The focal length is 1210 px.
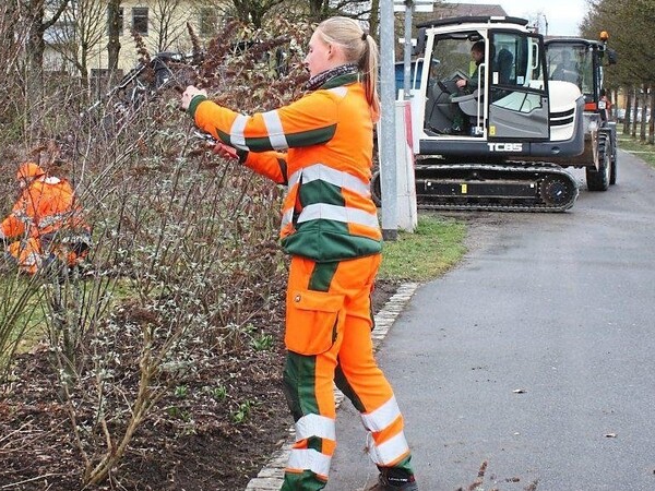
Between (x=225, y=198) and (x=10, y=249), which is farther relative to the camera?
(x=225, y=198)

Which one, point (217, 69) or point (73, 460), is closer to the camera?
point (73, 460)

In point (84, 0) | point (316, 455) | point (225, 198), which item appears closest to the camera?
point (316, 455)

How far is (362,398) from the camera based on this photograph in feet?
16.5

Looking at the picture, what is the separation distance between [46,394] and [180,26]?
52.5 ft

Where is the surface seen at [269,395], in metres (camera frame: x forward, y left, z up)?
(6.74, 0.33, -0.84)

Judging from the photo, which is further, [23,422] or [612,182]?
[612,182]

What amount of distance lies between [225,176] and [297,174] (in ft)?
7.03

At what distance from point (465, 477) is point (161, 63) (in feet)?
9.32

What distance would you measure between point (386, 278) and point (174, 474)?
6768mm

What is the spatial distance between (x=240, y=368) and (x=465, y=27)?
569 inches

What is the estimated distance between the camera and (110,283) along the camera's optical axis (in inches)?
233

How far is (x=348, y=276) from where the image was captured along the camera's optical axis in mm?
4779

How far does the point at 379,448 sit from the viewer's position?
5.04 metres

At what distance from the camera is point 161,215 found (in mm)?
6175

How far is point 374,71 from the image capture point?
199 inches

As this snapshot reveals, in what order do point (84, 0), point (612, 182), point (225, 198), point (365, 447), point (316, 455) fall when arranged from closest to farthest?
point (316, 455), point (365, 447), point (225, 198), point (84, 0), point (612, 182)

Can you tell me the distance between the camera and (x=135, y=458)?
519 cm

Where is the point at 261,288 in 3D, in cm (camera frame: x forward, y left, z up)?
(784, 43, -28)

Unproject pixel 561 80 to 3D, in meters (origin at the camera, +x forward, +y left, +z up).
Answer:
(25.61, -4.92, 3.48)

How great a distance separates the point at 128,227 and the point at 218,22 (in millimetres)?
6858

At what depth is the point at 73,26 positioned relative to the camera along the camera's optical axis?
11.3 m

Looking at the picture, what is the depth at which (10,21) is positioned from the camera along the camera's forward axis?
4.67 metres
